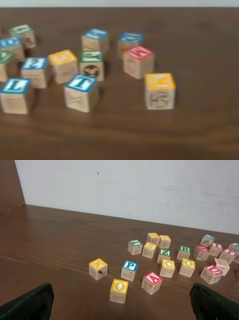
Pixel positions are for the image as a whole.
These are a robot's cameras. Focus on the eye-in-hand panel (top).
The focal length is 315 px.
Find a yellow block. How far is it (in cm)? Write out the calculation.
Pixel: (160, 84)
Edges: (160, 73), (160, 110)
Size in the image = 110 - 73 = 37 px
True size ≈ 4.2 cm
Depth = focal length * true size / size in the image = 315 * 4.2 / 37 = 35.8 cm
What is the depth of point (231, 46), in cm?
47.4
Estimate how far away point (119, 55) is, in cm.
46.1
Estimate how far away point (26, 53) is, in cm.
49.3
